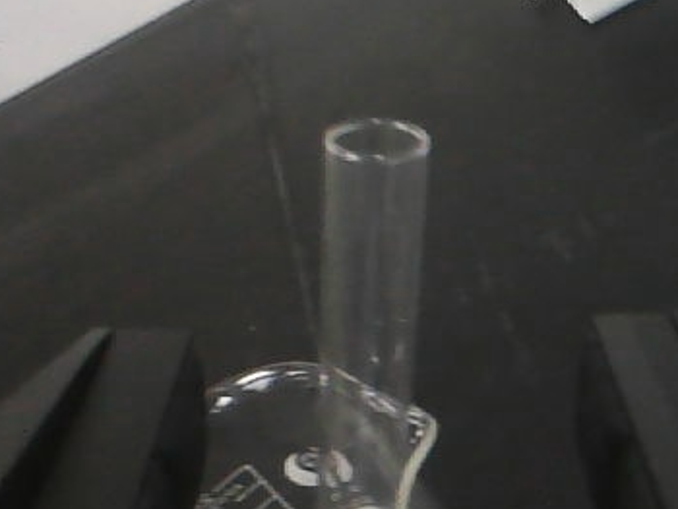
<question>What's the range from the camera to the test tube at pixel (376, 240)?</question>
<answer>~166 millimetres</answer>
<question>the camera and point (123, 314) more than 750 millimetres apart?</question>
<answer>no</answer>
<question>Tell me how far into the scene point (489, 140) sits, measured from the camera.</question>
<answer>~399 millimetres</answer>
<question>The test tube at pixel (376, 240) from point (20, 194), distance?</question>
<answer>~455 millimetres</answer>
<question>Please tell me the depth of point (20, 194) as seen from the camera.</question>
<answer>~577 millimetres</answer>
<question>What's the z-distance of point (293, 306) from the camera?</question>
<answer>~390 millimetres</answer>
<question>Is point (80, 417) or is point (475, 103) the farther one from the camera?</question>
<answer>point (475, 103)</answer>
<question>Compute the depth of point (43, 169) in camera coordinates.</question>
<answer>~584 millimetres</answer>
